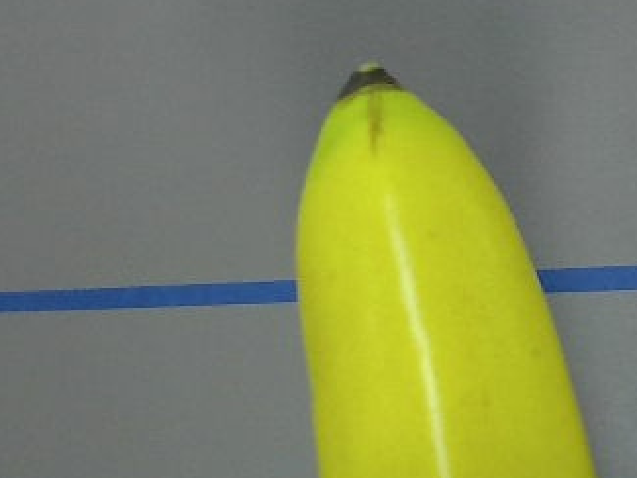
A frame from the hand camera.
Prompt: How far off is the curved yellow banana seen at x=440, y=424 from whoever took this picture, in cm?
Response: Roughly 12.4 centimeters from the viewpoint.

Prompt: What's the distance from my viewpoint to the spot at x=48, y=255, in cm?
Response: Its depth is about 45.4 centimeters.

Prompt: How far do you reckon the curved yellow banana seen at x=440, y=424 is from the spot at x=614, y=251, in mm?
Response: 268 millimeters or so.

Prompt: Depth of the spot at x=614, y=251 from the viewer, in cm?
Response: 37.0 centimeters or so.

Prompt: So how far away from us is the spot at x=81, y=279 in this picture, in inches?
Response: That's 17.7 inches.

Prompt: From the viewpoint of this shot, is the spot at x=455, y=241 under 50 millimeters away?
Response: no

